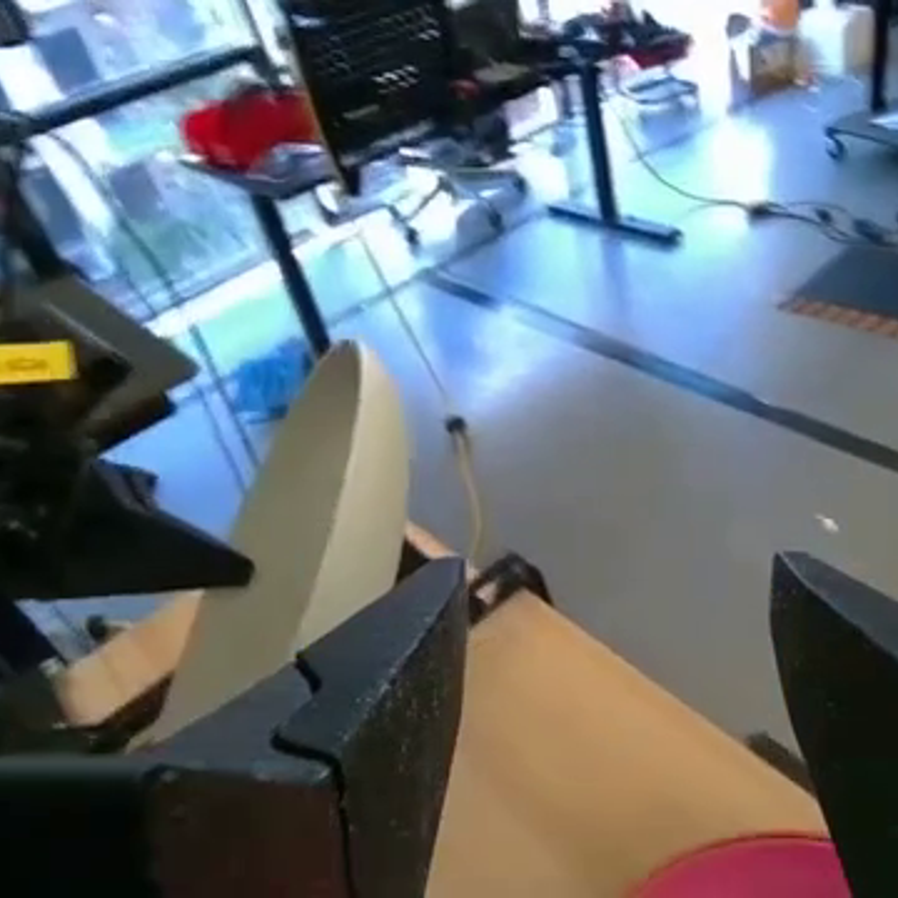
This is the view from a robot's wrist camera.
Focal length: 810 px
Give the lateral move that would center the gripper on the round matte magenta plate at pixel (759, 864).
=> right 8.2 centimeters
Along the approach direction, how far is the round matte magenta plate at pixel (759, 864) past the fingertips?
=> 16.8 centimeters
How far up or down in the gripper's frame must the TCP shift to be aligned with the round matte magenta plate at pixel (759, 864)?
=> down 23.5 centimeters
